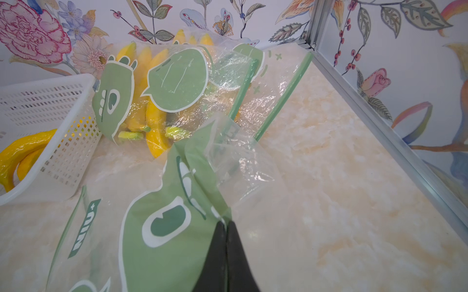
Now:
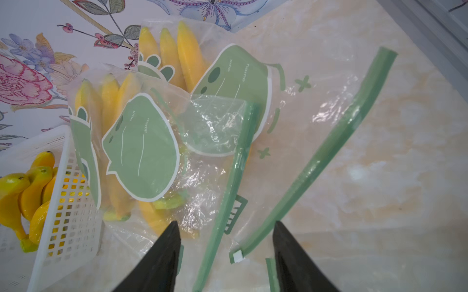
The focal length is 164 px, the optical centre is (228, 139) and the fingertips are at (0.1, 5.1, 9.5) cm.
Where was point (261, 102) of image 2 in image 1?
[259, 60]
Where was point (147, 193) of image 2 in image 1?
[178, 105]
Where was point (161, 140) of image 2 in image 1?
[199, 71]
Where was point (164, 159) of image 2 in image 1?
[198, 82]
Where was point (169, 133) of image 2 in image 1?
[205, 68]
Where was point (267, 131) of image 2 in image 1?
[260, 75]
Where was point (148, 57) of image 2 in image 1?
[182, 43]
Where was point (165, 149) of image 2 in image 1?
[200, 76]
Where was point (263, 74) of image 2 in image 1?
[260, 50]
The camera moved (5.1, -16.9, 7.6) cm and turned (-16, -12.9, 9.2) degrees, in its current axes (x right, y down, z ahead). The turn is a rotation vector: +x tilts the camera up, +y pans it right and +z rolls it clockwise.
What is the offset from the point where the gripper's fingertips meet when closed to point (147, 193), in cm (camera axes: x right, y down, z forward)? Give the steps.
Same point in image 1: (178, 105)
Lens distortion: small
With the camera's turn undone = (178, 105) rotated by (16, 12.9, -9.2) degrees = (205, 62)
Shift in y = 62 - 193 = -131 px
Pixels from centre = 62 - 139 = -77 px
Depth = (focal length * move down - pixels from centre * move ahead) / shift = (164 * (-16.9) - (-77) * 7.6) / (-131) = (-2771.6 - (-585.2)) / (-131) = -2186.4 / (-131) = 16.7 cm
Right of the camera: about -8.2 cm
Down from the camera: about 5.1 cm
Offset = (right, down, depth) - fingertips = (-8.2, 5.1, 16.7) - (0.1, 5.1, 9.5) = (-8.3, 0.0, 7.2) cm
Is that point where the fingertips would close? no
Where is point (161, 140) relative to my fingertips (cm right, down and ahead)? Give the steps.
Same point in image 1: (199, 71)
Lens distortion: small
With the camera's turn undone = (199, 71) rotated by (16, 12.9, -9.2) degrees = (218, 15)
Shift in y = 15 - 140 = -125 px
Pixels from centre = 15 - 139 = -124 px
Depth = (focal length * move down - pixels from centre * move ahead) / shift = (164 * (-16.9) - (-124) * 7.6) / (-125) = (-2771.6 - (-942.4)) / (-125) = -1829.2 / (-125) = 14.6 cm
Right of the camera = (x - centre x) * depth / focal length = (161 - 228) * 14.6 / 164 = -6.0 cm
Down from the camera = (y - centre y) * depth / focal length = (140 - 139) * 14.6 / 164 = 0.1 cm
Offset = (right, down, depth) - fingertips = (-6.0, 0.1, 14.6) - (0.1, 5.1, 9.5) = (-6.1, -5.0, 5.1) cm
Is that point where the fingertips would close? no
